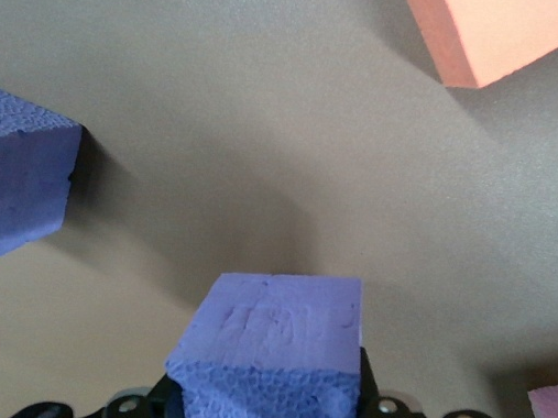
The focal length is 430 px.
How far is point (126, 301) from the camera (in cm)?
23.8
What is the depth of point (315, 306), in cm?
15.5
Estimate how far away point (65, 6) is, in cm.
19.3
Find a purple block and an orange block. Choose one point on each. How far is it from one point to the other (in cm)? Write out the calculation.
Purple block: at (10, 149), depth ≈ 16.7 cm
Orange block: at (492, 11), depth ≈ 12.3 cm
Gap across the image ≈ 17.4 cm
Depth gap = 16.7 − 12.3 = 4.4 cm
Total distance = √(gap across the image² + depth gap²) = √(17.4² + 4.4²) = 17.9 cm
